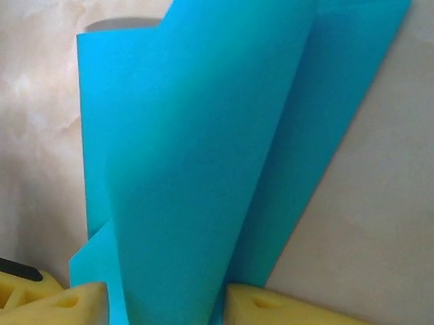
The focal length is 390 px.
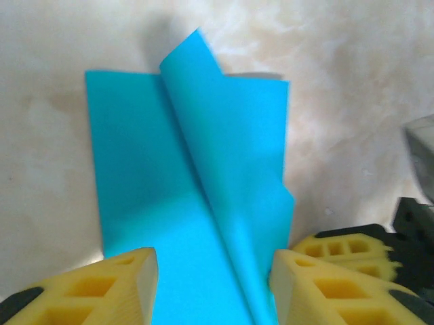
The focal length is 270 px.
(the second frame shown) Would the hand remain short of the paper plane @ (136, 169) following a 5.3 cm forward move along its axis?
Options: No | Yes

No

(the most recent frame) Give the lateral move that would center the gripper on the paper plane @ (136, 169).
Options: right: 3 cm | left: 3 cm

left: 3 cm

